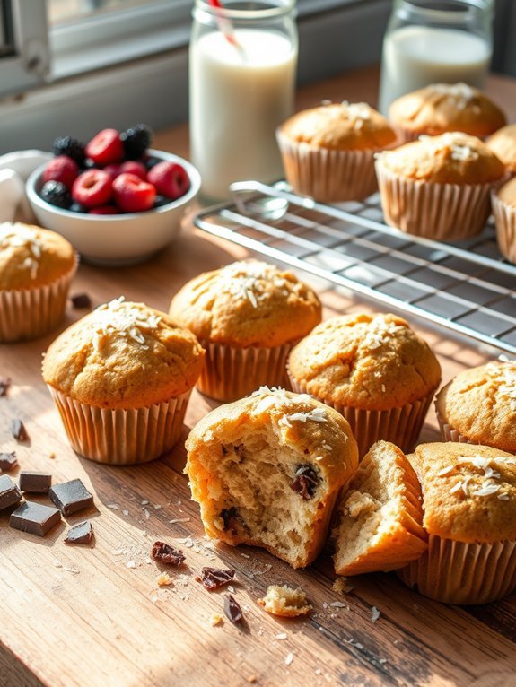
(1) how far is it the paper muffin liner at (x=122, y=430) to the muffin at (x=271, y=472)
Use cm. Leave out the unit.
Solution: 7.5
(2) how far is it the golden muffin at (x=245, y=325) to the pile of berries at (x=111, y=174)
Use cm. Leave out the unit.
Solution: 16.1
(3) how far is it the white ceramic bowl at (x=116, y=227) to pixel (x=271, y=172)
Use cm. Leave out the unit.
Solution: 14.2
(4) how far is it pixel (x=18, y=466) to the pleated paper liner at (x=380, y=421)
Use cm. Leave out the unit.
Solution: 16.5
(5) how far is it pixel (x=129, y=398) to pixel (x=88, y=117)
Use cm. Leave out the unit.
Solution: 34.2
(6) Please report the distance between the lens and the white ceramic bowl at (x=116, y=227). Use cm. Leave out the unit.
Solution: 78.1
